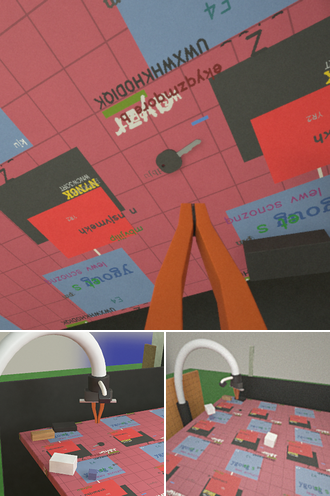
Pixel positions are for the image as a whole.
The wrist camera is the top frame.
Prompt: Is the separation between the box @ (x=288, y=255) and the tool tip below 120 mm? Return JSON.
Response: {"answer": false}

Prompt: camera to the key distance pls
Report lengths in mm. Return JSON.
Response: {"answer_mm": 249}

Prompt: Looking at the image, does the key sit to the right of the end effector? Return JSON.
Response: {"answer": false}

